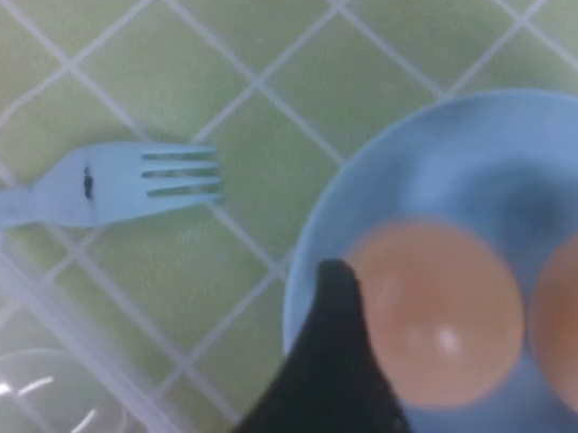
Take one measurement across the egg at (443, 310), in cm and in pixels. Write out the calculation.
Actual size ≈ 4.8 cm
Edge pixels: (417, 219), (469, 402)
Size in the image = √((469 - 417)² + (402 - 219)²) = 190 px
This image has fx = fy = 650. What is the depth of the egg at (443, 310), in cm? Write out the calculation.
Distance from the camera = focal length × actual size / size in the image = 650 × 4.8 / 190 = 16.4 cm
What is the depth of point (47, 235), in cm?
21.7
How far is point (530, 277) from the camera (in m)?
0.20
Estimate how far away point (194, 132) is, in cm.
22.9
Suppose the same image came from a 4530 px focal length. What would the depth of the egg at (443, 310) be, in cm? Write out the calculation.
Distance from the camera = focal length × actual size / size in the image = 4530 × 4.8 / 190 = 114.4 cm
